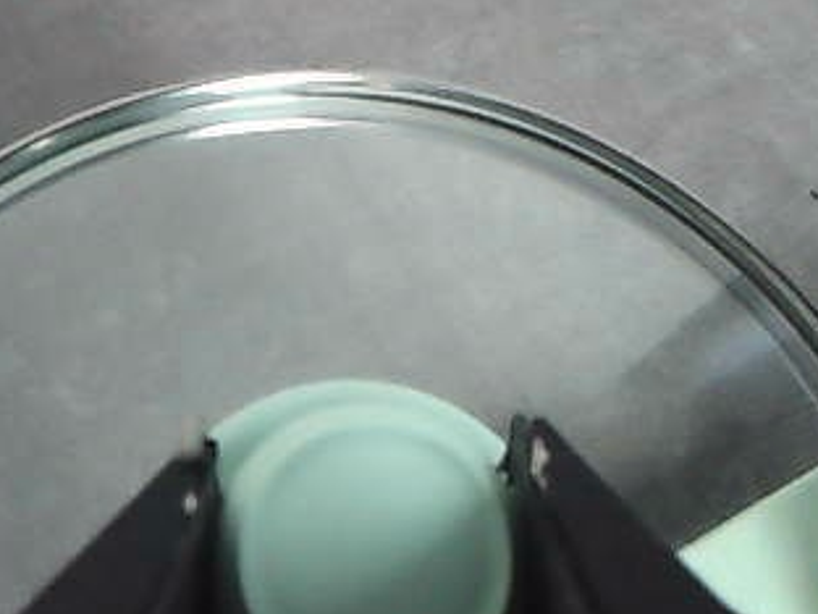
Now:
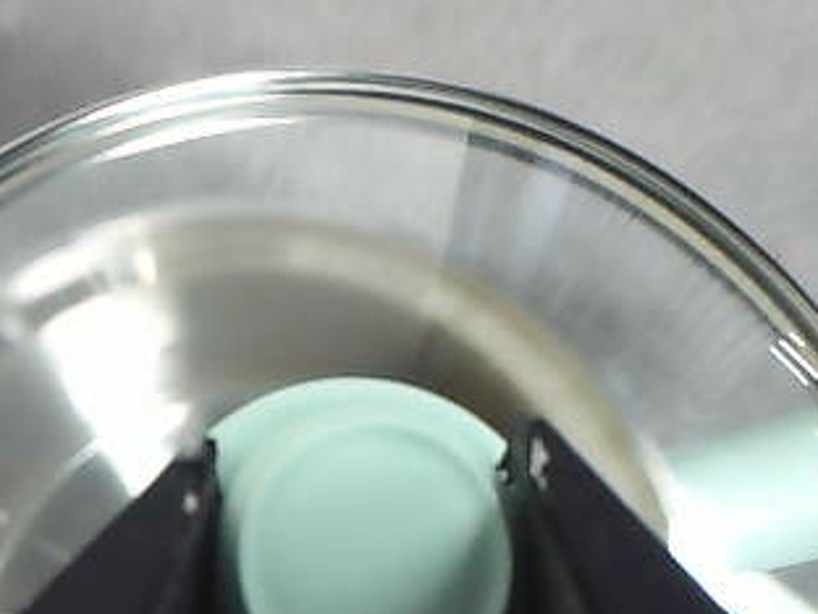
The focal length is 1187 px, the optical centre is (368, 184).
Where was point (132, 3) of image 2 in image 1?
out of view
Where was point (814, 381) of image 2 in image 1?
moved
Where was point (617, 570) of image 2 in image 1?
on the gripper
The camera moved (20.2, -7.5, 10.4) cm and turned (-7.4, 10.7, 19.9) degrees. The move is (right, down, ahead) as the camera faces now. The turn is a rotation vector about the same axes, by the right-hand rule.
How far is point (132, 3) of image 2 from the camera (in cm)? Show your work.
Same point in image 1: out of view, so can't triangulate
Estimated depth ≈ 40.1 cm
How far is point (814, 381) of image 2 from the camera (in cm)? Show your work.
Same point in image 1: it moved, so can't triangulate
Estimated depth ≈ 16.5 cm
